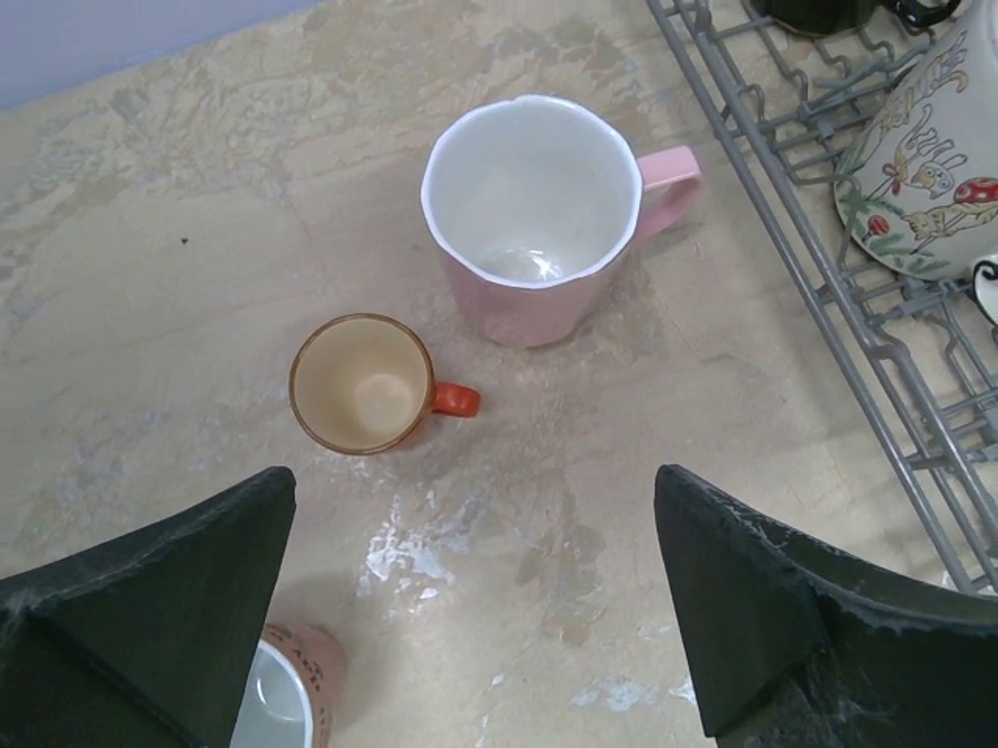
Query: Which is horizontally closer to the image's left edge, the lettered pink mug or the orange cup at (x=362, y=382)?
Result: The orange cup.
Query: If a gripper meant to grasp the leftmost of the orange cup or the lettered pink mug in the image slipped onto the other one, which did it end up grasping?
Result: The lettered pink mug.
Query: Is the dish rack at (x=782, y=139) closer to the right or left edge of the photo?
Result: Right.
Query: A horizontal line sweeps down the photo from the top edge. Which of the lettered pink mug or the orange cup does it touch first?
Result: The lettered pink mug.
